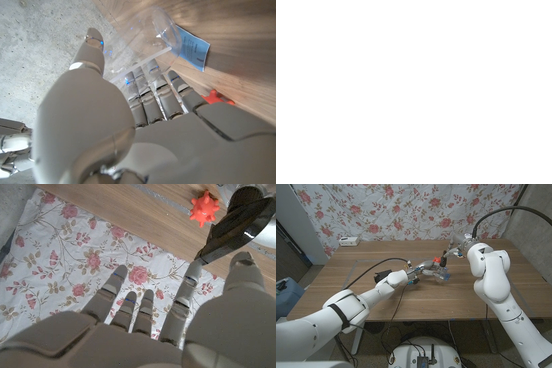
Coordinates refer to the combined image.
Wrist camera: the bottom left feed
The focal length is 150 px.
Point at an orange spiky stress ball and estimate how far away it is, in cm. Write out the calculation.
Pixel: (204, 207)
Opposite edges: (192, 198), (214, 219)
Size in the image = √((214 − 192)² + (219 − 198)²) = 30 px
Real size ≈ 6.6 cm
Depth = focal length × real size / size in the image = 150 × 6.6 / 30 = 33.0 cm
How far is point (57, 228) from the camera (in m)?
0.607
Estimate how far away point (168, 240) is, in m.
0.581
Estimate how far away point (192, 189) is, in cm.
34.7
